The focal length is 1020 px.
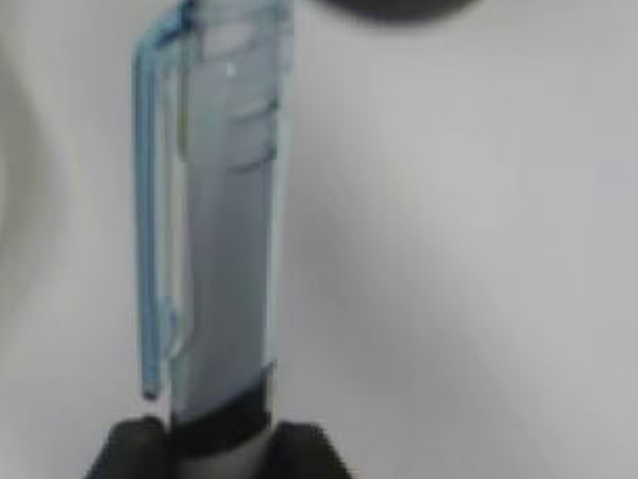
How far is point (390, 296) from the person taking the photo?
0.268 metres

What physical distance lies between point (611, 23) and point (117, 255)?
5.51 inches

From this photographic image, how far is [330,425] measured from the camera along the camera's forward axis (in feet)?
0.873

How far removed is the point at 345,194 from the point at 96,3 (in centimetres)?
8.0

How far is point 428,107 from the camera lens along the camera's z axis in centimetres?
26.8

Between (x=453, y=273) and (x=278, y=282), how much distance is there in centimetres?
4.5

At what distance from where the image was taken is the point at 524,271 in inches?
10.77

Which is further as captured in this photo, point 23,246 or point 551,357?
point 551,357

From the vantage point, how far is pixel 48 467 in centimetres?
25.4

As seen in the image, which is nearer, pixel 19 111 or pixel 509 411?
pixel 19 111

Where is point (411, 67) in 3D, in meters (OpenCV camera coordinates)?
(0.023, -0.044, 0.267)

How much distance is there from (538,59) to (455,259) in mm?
56

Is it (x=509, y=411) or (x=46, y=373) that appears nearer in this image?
(x=46, y=373)

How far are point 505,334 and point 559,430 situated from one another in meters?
0.029

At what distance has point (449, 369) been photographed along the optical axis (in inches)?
10.67

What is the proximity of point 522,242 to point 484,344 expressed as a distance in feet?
0.092

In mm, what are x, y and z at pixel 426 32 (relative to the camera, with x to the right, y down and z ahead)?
(27, -53, 267)

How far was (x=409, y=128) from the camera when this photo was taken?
26.7 centimetres

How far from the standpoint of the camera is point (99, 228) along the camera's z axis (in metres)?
0.255

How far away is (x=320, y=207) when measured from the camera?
264mm

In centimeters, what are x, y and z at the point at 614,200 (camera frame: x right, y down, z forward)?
(7.5, -1.0, 27.7)
